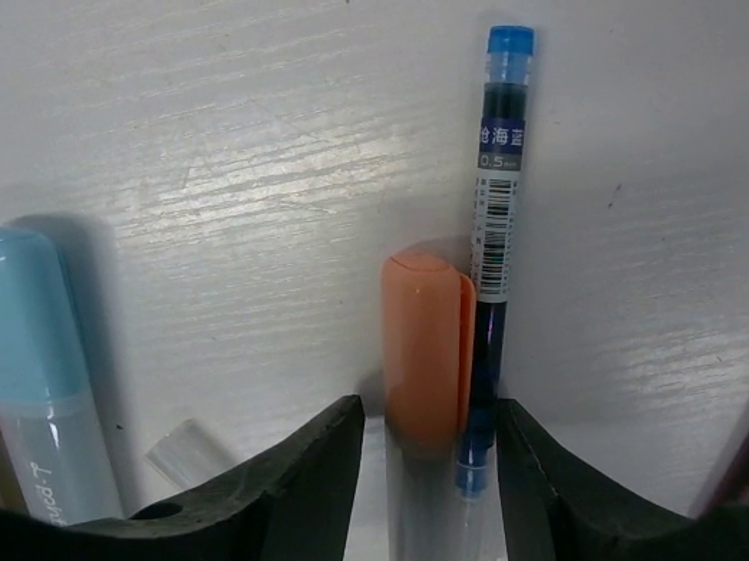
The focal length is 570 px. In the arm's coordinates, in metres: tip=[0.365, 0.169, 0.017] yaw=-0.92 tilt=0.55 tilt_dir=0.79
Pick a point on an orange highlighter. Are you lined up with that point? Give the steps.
Orange highlighter: at (428, 297)
Where the gripper would land: (426, 412)
Offset right in the image ≈ 0.003 m
Offset up in the image ≈ 0.037 m
Image right, in the arm's axes = (cos(yaw), sin(yaw)) = (cos(-0.92), sin(-0.92)) = (0.606, -0.796)
Image up, in the arm's axes = (-sin(yaw), cos(yaw)) = (0.796, 0.606)
Move = offset right × image right + offset up × image up = 0.003 × (0.606, -0.796) + 0.037 × (0.796, 0.606) = (0.031, 0.020) m
Target = tip + move = (0.365, 0.169) + (0.031, 0.020) = (0.396, 0.189) m
Distance to move = √(0.031² + 0.020²) = 0.037 m
Lined up (within 0.02 m)? 0.037 ≥ 0.02, so no
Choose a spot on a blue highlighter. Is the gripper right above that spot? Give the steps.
Blue highlighter: at (29, 345)
Where the gripper would land: (426, 412)
Offset right in the image ≈ -0.095 m
Offset up in the image ≈ 0.022 m
Image right, in the arm's axes = (cos(yaw), sin(yaw)) = (cos(-0.92), sin(-0.92)) = (0.606, -0.796)
Image up, in the arm's axes = (-sin(yaw), cos(yaw)) = (0.796, 0.606)
Move = offset right × image right + offset up × image up = -0.095 × (0.606, -0.796) + 0.022 × (0.796, 0.606) = (-0.040, 0.089) m
Target = tip + move = (0.365, 0.169) + (-0.040, 0.089) = (0.325, 0.258) m
Distance to move = √((-0.040)² + 0.089²) = 0.098 m
Lined up (within 0.02 m)? 0.098 ≥ 0.02, so no
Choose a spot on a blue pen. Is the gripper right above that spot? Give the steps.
Blue pen: at (511, 43)
Where the gripper would land: (426, 412)
Offset right in the image ≈ 0.019 m
Offset up in the image ≈ 0.087 m
Image right, in the arm's axes = (cos(yaw), sin(yaw)) = (cos(-0.92), sin(-0.92)) = (0.606, -0.796)
Image up, in the arm's axes = (-sin(yaw), cos(yaw)) = (0.796, 0.606)
Move = offset right × image right + offset up × image up = 0.019 × (0.606, -0.796) + 0.087 × (0.796, 0.606) = (0.081, 0.038) m
Target = tip + move = (0.365, 0.169) + (0.081, 0.038) = (0.446, 0.207) m
Distance to move = √(0.081² + 0.038²) = 0.089 m
Lined up (within 0.02 m)? 0.089 ≥ 0.02, so no
